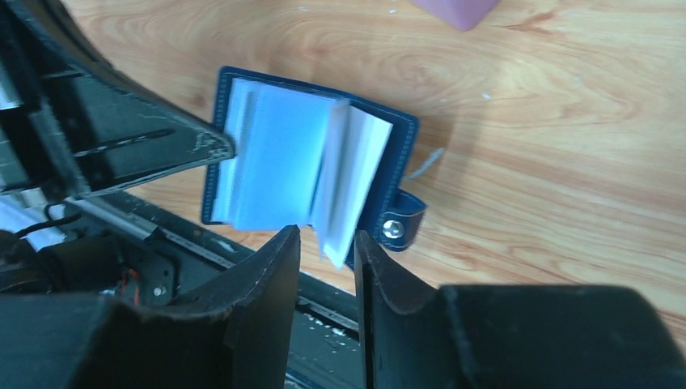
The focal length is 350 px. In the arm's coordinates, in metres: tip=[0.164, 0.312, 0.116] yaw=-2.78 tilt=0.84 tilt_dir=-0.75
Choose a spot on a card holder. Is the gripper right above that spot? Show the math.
Card holder: at (391, 215)
Where the gripper would land: (374, 210)
Gap right in the picture ≈ 0.011 m
Gap up in the picture ≈ -0.002 m
Picture right, in the arm's axes = (cos(yaw), sin(yaw)) = (cos(-2.78), sin(-2.78)) = (-0.935, -0.354)
Picture up, in the arm's axes = (-sin(yaw), cos(yaw)) = (0.354, -0.935)
Move = gap right × picture right + gap up × picture up = 0.011 × (-0.935, -0.354) + (-0.002) × (0.354, -0.935) = (-0.011, -0.002) m
Goal = tip + move = (0.164, 0.312) + (-0.011, -0.002) = (0.153, 0.310) m
Length of the move = √((-0.011)² + (-0.002)²) = 0.011 m
Lined up (within 0.02 m)? 0.011 < 0.02, so yes
